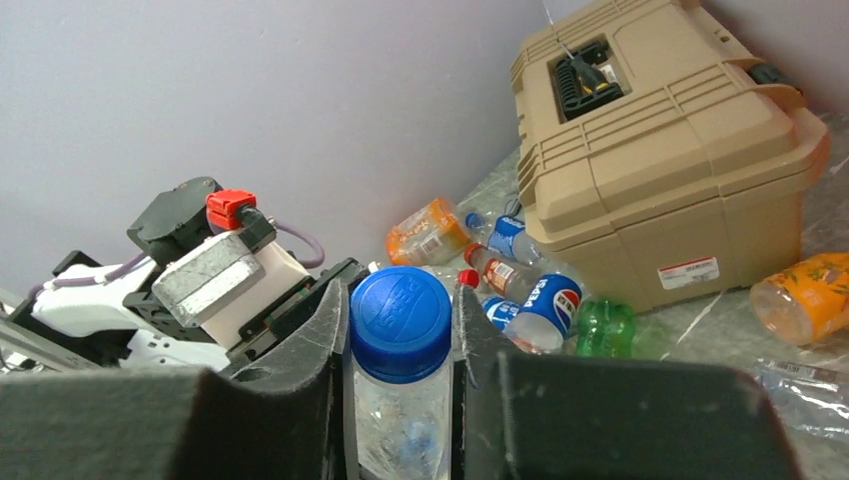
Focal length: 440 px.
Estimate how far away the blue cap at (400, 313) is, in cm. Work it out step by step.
True size: about 3.2 cm
Edges: (400, 267), (400, 383)
Apparent size = 383 - 267 = 116 px
Distance from the camera = focal length * true size / apparent size = 440 * 3.2 / 116 = 12.1 cm
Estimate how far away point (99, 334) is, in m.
0.470
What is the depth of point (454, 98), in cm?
83.7
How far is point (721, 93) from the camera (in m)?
0.374
